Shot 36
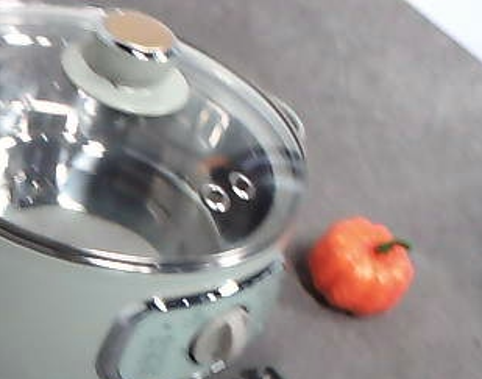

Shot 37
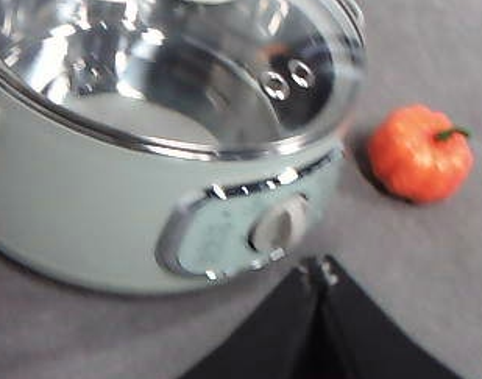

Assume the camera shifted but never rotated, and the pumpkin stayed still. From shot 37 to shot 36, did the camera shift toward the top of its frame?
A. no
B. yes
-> B.
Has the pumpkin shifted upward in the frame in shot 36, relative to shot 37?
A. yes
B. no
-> B.
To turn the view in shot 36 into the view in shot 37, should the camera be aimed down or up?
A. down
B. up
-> A.
